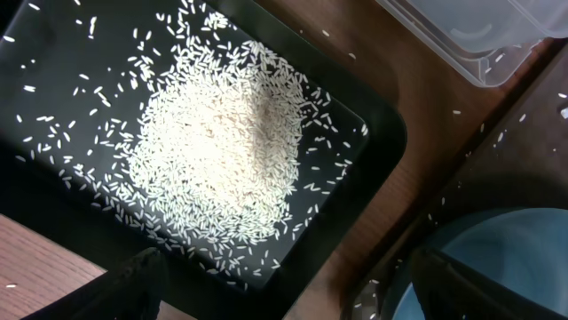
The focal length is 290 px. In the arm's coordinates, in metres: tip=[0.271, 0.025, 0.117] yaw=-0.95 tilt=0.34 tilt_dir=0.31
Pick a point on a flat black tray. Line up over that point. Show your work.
Flat black tray: pixel (377, 160)
Spot straight below the gripper: (267, 184)
Offset right in the image ≈ 0.080 m
Offset up in the image ≈ 0.019 m
Image right, in the arm's axes = (cos(yaw), sin(yaw)) = (cos(-0.95), sin(-0.95)) = (0.582, -0.813)
Image up, in the arm's axes = (-sin(yaw), cos(yaw)) = (0.813, 0.582)
Move = offset right × image right + offset up × image up = 0.080 × (0.582, -0.813) + 0.019 × (0.813, 0.582) = (0.062, -0.054) m
Target = tip + move = (0.271, 0.025) + (0.062, -0.054) = (0.333, -0.029) m
Distance to move = √(0.062² + (-0.054)²) = 0.082 m
Lined up before the move (within 0.02 m)? 0.082 ≥ 0.02, so no
